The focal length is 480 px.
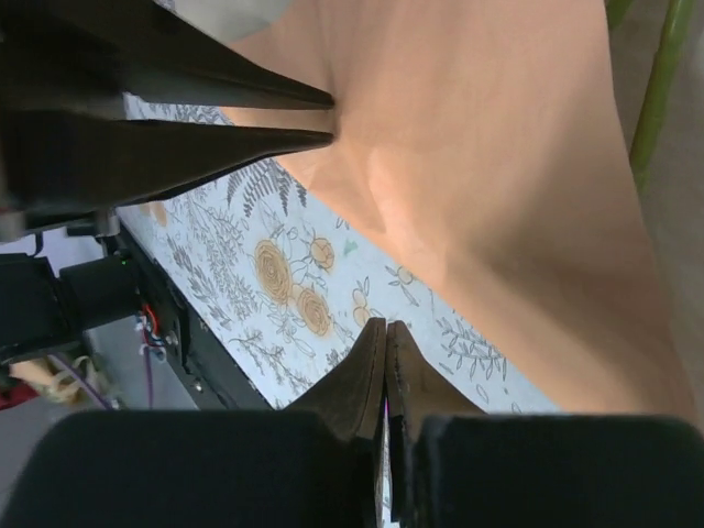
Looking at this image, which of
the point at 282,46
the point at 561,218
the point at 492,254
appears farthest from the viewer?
the point at 282,46

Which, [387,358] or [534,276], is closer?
[387,358]

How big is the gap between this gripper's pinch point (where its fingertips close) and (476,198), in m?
0.051

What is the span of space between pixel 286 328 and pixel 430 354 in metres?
0.119

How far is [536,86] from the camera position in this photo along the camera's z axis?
0.416 feet

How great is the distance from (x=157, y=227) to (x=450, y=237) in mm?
328

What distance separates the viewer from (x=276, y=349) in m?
0.314

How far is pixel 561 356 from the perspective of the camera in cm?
14.7

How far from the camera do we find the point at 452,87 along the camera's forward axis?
0.492 feet

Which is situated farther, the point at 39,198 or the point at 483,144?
the point at 483,144

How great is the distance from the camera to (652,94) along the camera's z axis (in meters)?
0.111

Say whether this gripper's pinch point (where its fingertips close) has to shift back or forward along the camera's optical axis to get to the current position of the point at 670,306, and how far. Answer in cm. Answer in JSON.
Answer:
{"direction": "back", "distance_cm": 2.8}

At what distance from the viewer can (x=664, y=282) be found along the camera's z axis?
0.394ft

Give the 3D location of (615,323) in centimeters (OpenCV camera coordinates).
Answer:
(7.7, 1.7, 13.2)

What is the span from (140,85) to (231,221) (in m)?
0.158

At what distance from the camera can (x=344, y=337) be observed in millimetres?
248

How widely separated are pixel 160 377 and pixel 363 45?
1.604 ft

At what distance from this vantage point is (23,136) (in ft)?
0.341

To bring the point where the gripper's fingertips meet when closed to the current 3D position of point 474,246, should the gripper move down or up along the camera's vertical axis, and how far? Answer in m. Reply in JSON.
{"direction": "up", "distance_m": 0.026}

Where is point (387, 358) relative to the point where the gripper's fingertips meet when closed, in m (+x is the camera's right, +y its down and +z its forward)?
(-0.004, 0.001, -0.044)

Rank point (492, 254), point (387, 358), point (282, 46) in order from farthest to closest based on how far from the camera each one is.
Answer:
point (282, 46) → point (492, 254) → point (387, 358)

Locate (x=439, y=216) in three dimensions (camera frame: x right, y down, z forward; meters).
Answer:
(0.031, -0.017, 0.168)

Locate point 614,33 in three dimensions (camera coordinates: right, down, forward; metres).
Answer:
(0.066, -0.058, 0.115)

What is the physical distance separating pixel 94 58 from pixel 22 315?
348mm

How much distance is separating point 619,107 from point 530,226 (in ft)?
0.131

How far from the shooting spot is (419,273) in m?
0.187
